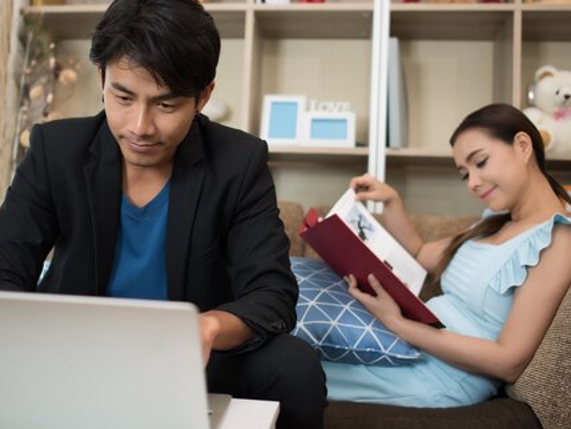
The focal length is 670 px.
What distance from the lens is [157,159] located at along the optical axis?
1.05 meters

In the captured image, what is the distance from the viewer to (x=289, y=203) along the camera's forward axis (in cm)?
210

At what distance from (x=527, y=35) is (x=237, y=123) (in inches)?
44.8

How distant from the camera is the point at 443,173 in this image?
102 inches

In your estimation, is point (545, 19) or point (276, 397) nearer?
point (276, 397)

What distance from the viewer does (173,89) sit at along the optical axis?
3.16 ft

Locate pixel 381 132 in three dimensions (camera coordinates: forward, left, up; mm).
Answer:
(2218, -314, 270)

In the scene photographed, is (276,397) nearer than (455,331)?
Yes

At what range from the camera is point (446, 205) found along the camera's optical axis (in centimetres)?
259

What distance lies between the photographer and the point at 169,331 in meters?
0.55

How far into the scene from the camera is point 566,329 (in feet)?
3.94

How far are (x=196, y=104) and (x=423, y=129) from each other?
1.71 meters

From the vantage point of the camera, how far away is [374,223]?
1.72m

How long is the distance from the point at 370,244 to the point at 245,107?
33.3 inches

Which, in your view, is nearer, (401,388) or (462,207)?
(401,388)

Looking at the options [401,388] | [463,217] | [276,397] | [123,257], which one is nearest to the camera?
[276,397]

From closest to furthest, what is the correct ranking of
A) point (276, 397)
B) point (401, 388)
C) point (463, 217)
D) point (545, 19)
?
point (276, 397) → point (401, 388) → point (463, 217) → point (545, 19)

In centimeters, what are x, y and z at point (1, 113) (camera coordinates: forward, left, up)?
(223, 98, 35)

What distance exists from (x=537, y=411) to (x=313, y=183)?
1519 mm

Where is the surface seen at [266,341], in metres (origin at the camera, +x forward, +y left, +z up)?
(0.96, 0.03, -0.18)

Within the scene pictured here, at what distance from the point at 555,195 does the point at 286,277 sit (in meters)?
0.88

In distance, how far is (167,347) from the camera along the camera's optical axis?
1.85 feet

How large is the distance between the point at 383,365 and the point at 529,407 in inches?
11.1
